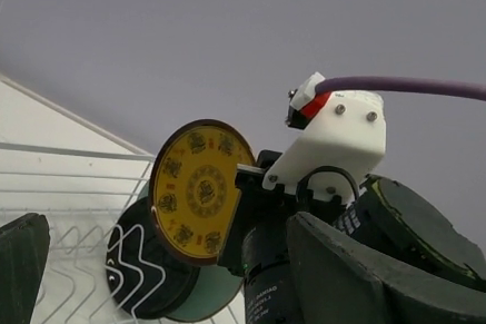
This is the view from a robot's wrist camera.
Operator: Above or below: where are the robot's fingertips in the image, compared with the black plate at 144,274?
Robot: In the image, the robot's fingertips are above the black plate at 144,274.
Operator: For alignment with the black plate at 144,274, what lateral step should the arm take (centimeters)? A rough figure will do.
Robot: Best guess: 4 cm to the left.
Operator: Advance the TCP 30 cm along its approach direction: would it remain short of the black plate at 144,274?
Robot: No
